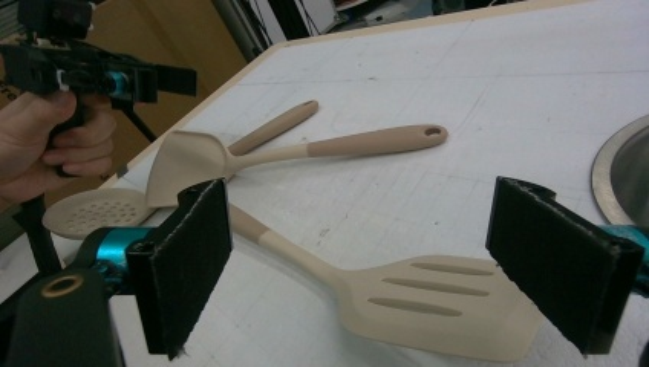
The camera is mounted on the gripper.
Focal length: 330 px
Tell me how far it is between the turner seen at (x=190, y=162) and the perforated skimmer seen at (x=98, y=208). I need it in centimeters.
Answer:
approx 12.4 centimeters
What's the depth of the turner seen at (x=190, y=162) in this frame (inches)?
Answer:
I'd estimate 14.9 inches.
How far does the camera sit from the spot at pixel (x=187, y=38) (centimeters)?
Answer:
Approximately 187.7 centimeters.
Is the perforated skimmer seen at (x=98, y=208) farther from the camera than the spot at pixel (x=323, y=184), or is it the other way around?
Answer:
Probably the perforated skimmer seen at (x=98, y=208).
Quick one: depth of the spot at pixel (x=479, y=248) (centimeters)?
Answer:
Around 19.5 centimeters.
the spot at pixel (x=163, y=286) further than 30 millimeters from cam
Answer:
yes
